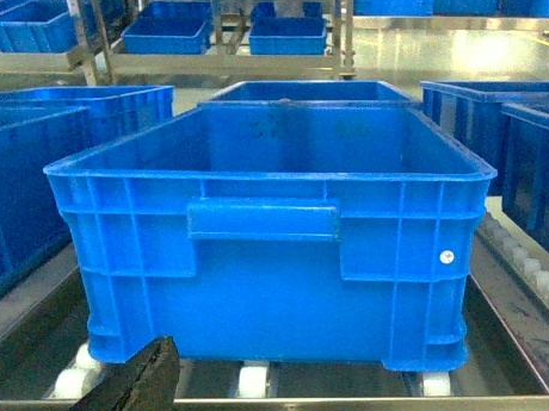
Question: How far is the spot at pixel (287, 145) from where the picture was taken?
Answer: About 76.7 cm

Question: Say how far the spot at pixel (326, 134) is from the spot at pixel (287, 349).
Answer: About 44.6 cm

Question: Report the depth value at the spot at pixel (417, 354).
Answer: About 35.9 cm

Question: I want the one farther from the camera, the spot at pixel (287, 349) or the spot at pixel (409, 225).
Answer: The spot at pixel (287, 349)

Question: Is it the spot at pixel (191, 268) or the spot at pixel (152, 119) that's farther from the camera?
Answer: The spot at pixel (152, 119)

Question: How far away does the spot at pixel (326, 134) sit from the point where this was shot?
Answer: About 75.4 cm

